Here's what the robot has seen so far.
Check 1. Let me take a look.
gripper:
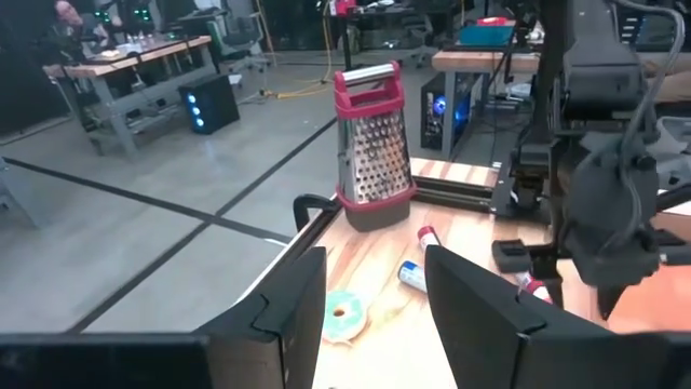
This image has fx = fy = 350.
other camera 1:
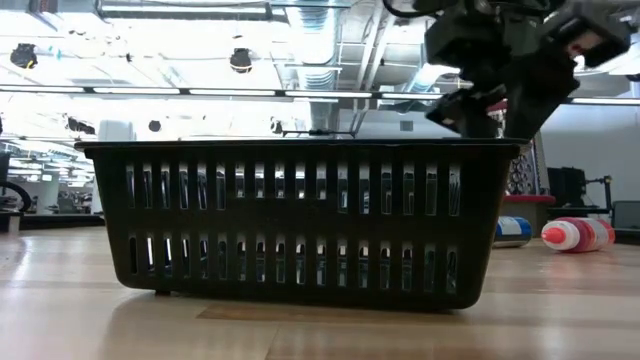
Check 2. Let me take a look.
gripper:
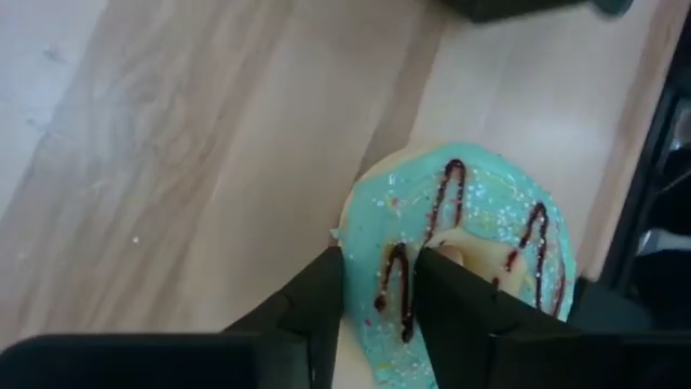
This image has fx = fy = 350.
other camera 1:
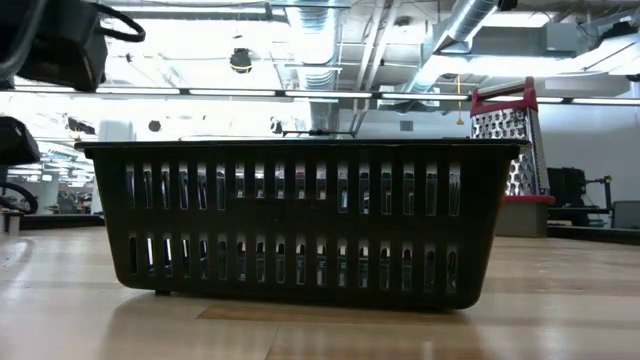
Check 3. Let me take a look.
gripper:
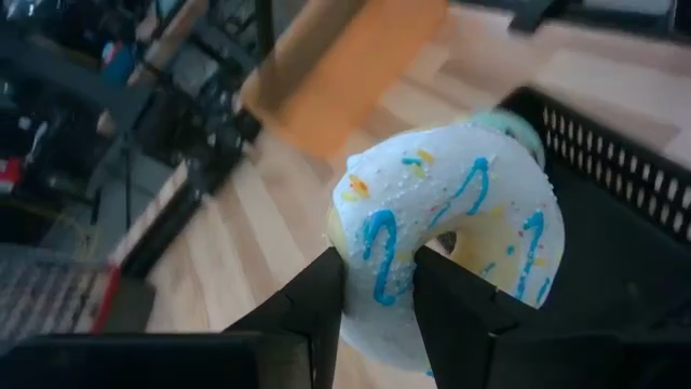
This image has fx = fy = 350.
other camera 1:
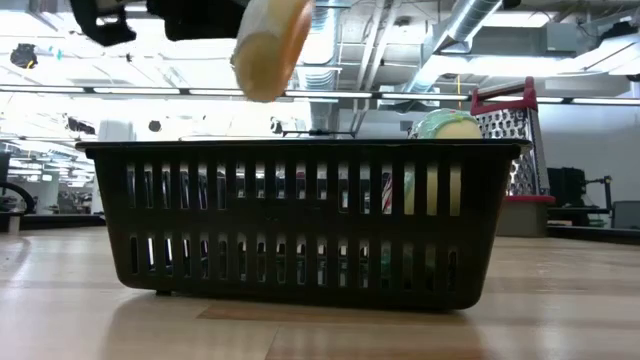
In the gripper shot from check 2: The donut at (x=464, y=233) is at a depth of 0.10 m.
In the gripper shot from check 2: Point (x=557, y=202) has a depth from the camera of 0.17 m.
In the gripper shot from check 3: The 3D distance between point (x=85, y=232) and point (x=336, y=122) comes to 4.78 m.
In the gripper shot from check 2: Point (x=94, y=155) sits 0.10 m from the camera.
